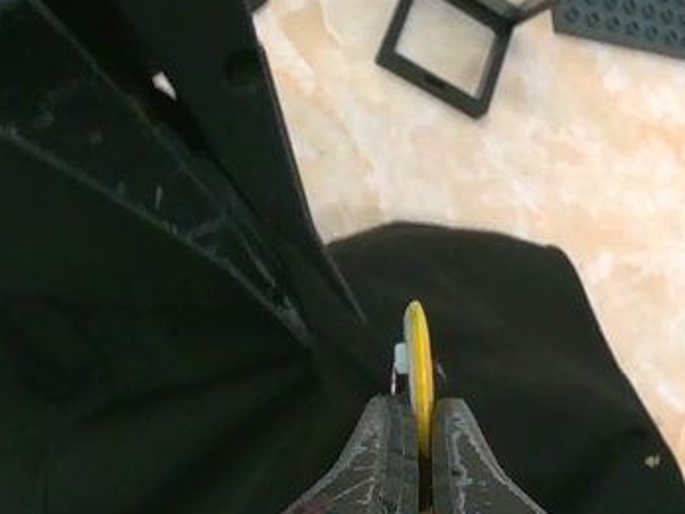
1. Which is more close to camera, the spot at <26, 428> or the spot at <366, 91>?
The spot at <26, 428>
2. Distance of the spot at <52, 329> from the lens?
Approx. 356 millimeters
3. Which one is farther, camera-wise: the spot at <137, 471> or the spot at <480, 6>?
The spot at <480, 6>
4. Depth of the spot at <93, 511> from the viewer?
Approx. 339 millimeters
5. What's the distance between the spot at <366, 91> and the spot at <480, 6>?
Approx. 98 millimeters
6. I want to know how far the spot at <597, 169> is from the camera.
Approx. 513 millimeters
